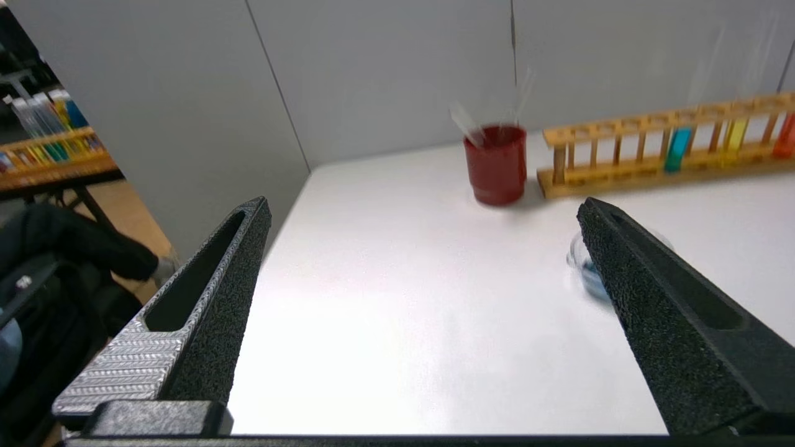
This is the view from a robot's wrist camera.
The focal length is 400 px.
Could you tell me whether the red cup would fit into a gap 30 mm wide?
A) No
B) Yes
A
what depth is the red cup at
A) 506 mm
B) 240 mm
A
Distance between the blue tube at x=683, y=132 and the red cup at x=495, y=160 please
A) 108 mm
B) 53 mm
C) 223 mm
C
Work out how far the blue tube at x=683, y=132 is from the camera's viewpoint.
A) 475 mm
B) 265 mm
A
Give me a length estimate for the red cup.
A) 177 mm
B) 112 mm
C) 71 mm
B
